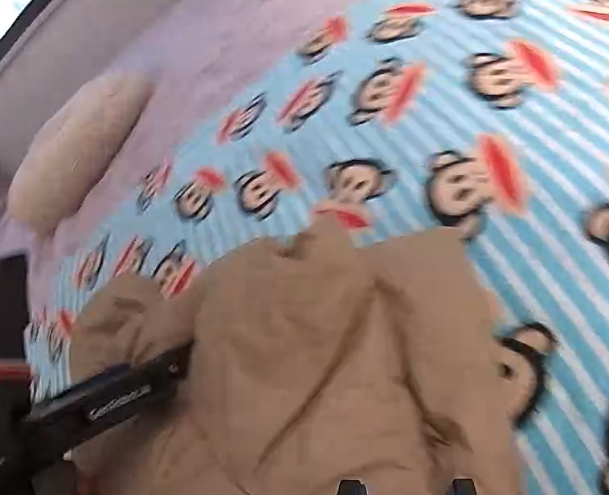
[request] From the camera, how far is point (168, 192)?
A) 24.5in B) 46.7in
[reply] A) 24.5in
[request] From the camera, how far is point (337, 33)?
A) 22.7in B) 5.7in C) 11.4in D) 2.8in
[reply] A) 22.7in
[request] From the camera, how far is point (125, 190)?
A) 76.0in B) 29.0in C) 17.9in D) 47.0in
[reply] B) 29.0in
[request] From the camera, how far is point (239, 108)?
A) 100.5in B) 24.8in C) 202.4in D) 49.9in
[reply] B) 24.8in
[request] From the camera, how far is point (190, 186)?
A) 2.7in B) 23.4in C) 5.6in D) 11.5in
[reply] B) 23.4in
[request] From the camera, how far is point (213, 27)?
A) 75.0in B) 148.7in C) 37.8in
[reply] C) 37.8in
